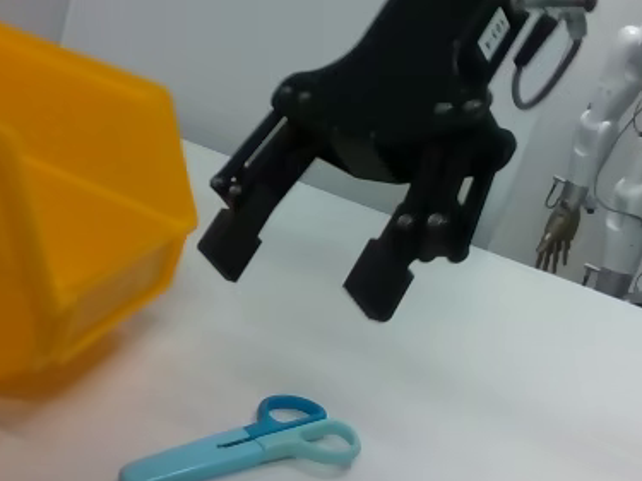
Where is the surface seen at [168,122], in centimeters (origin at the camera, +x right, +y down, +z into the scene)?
(-7.5, -5.8, 51.0)

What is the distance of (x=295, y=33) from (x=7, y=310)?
1.577ft

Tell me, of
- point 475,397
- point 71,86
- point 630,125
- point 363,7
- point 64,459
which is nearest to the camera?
point 64,459

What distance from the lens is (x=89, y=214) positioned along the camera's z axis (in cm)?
52.6

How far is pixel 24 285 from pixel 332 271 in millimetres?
314

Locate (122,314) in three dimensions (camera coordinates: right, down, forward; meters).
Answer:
(-0.091, 0.034, 0.477)

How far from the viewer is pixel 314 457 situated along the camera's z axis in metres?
0.47

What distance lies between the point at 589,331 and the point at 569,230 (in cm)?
168.1

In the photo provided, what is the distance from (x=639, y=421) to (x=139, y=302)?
31.0 centimetres

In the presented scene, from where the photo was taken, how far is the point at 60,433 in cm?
43.4

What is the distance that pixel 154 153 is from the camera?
513 mm

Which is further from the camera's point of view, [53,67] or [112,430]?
[53,67]

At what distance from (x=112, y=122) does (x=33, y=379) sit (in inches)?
5.23

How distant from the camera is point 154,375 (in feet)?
1.64

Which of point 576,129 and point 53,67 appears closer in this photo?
point 53,67

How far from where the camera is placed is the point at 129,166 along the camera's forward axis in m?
0.52

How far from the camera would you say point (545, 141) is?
7.945 feet

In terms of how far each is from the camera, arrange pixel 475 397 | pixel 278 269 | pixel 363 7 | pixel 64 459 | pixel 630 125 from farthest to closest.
pixel 630 125, pixel 363 7, pixel 278 269, pixel 475 397, pixel 64 459

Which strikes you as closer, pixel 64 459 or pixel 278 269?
pixel 64 459

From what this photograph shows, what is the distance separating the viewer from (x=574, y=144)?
2.32 meters

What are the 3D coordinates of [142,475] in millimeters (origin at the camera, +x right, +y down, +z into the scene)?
(-70, 92, 414)

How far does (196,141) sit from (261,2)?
0.13 m

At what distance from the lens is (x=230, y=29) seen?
84.7 cm
